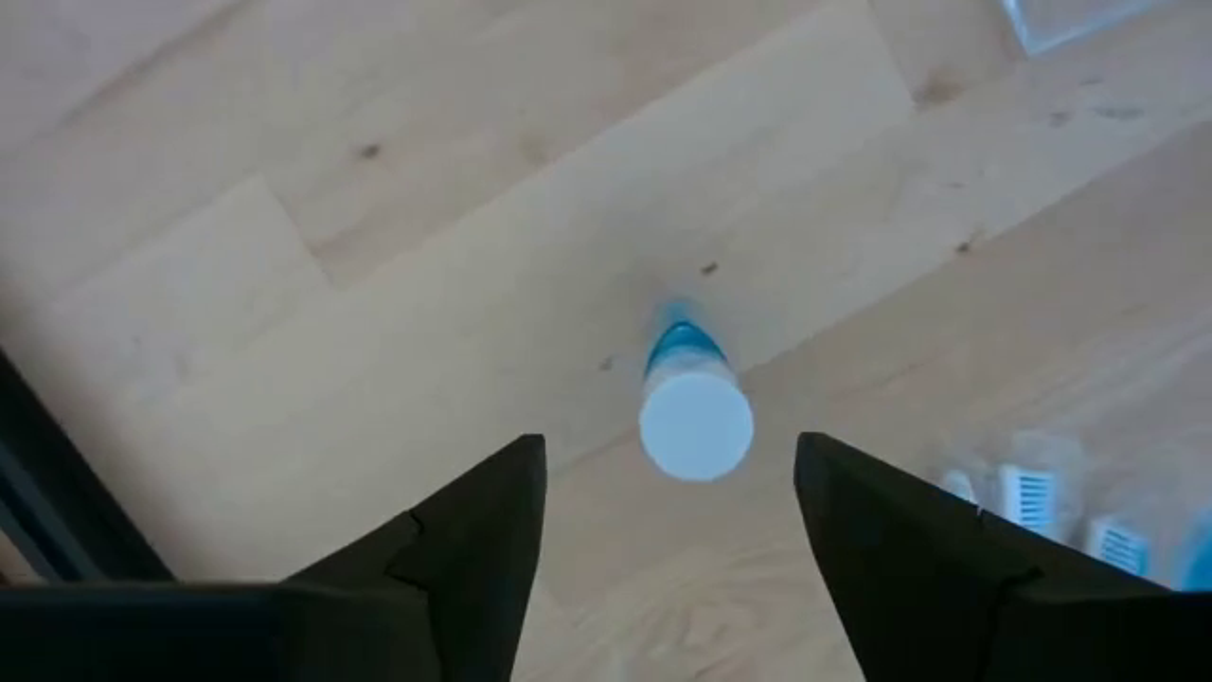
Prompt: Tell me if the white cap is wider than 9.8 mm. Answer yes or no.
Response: yes

